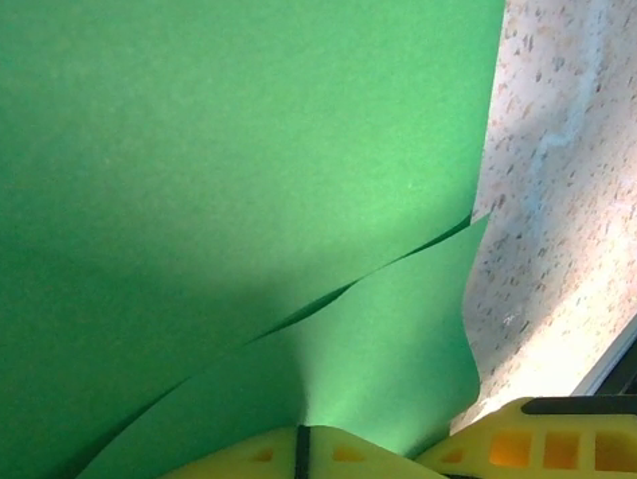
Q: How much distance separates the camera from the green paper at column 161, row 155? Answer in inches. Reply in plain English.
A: The distance between the lens and the green paper at column 161, row 155 is 2.1 in.
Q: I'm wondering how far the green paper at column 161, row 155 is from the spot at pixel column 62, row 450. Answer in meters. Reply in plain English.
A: A straight line from the spot at pixel column 62, row 450 to the green paper at column 161, row 155 would be 0.036 m long.
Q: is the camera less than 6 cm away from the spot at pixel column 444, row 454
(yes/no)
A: no
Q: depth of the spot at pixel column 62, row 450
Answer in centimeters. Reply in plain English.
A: In this image, the depth of the spot at pixel column 62, row 450 is roughly 5.8 cm.
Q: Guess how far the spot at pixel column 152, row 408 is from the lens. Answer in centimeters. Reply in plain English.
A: Seen from the camera, the spot at pixel column 152, row 408 lies at a depth of 6.5 cm.
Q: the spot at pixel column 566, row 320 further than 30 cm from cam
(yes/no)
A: no
